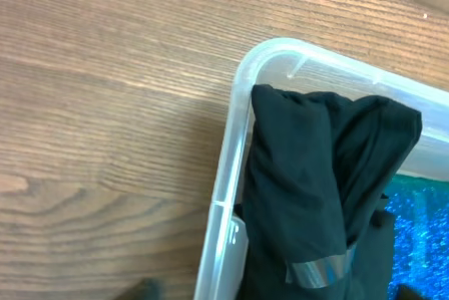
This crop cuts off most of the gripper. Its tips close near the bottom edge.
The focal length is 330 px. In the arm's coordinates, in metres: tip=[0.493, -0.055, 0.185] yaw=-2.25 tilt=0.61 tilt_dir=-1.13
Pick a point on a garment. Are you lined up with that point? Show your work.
Garment: at (334, 141)
Where the gripper would land, going straight down: (231, 262)
Error right in the picture: about 0.053 m
Error up in the picture: about 0.062 m
Picture right, in the arm's axes = (cos(yaw), sin(yaw)) = (cos(-2.25), sin(-2.25)) = (-0.628, -0.778)
Picture up, in the arm's axes = (-sin(yaw), cos(yaw)) = (0.778, -0.628)
Move = error right * picture right + error up * picture up = 0.053 * (-0.628, -0.778) + 0.062 * (0.778, -0.628) = (0.015, -0.080) m
Target = tip + move = (0.493, -0.055) + (0.015, -0.080) = (0.508, -0.135) m
Distance to move = sqrt(0.015^2 + (-0.080)^2) = 0.081 m
Lined up (within 0.02 m)? 0.081 >= 0.02, so no
